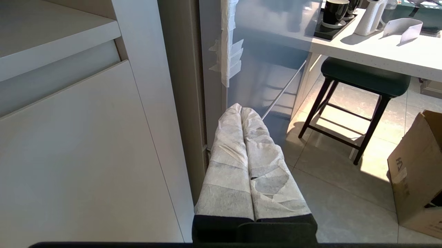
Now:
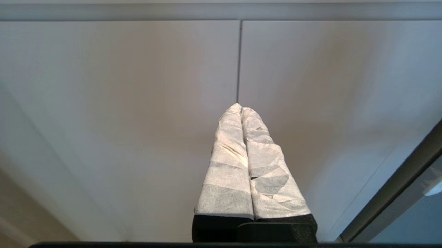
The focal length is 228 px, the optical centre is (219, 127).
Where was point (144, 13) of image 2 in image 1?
out of view
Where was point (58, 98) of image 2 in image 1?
out of view
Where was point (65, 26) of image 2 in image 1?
out of view
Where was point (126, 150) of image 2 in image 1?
out of view
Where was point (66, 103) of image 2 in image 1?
out of view
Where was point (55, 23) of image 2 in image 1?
out of view
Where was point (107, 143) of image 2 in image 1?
out of view
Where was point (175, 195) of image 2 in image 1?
out of view
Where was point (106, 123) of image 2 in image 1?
out of view
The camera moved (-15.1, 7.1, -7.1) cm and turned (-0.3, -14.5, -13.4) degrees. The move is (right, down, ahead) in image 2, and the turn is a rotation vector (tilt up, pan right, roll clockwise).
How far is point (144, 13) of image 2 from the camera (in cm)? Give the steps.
Same point in image 1: out of view, so can't triangulate
Depth by eye ~ 37.9 cm
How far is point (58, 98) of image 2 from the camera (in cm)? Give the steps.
Same point in image 1: out of view, so can't triangulate
Depth by eye ~ 48.3 cm
